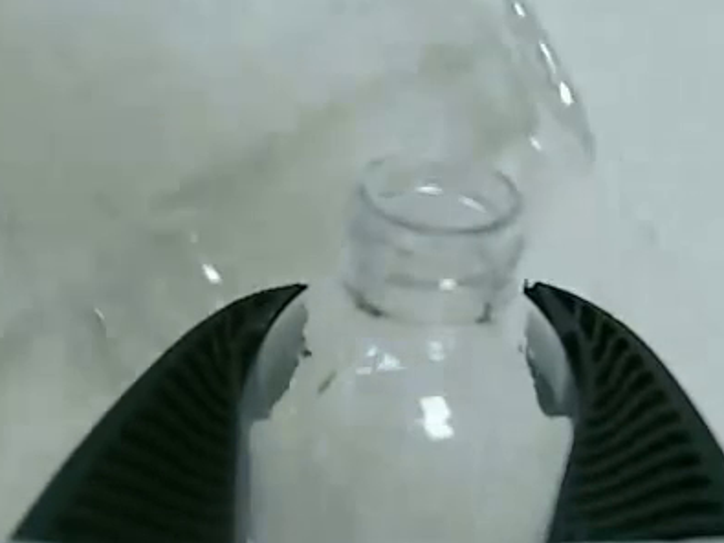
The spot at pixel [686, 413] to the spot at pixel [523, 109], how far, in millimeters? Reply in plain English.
Measured point to point, the spot at pixel [686, 413] and the spot at pixel [523, 109] are 101 millimeters apart.
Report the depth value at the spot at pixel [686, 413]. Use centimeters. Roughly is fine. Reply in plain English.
The spot at pixel [686, 413] is at a depth of 10 centimeters.
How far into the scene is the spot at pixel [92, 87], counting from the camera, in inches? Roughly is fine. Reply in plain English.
Seen from the camera, the spot at pixel [92, 87] lies at a depth of 7 inches.
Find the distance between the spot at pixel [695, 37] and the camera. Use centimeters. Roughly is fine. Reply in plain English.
The range from the camera to the spot at pixel [695, 37] is 18 centimeters.
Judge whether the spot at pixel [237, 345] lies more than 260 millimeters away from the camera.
No
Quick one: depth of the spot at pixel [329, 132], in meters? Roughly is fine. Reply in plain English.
Along the camera's viewing axis, the spot at pixel [329, 132] is 0.19 meters out.
